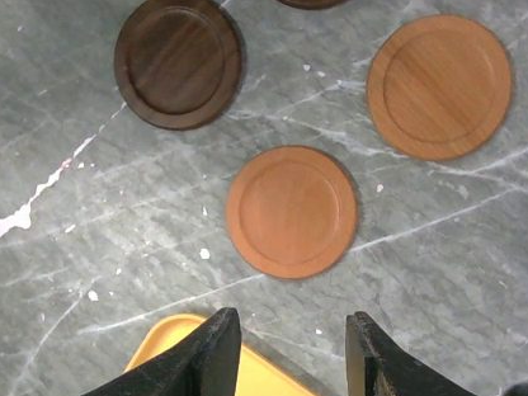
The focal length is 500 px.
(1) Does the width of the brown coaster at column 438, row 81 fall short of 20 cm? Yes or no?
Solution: yes
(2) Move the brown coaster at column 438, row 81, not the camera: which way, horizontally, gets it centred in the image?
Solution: left
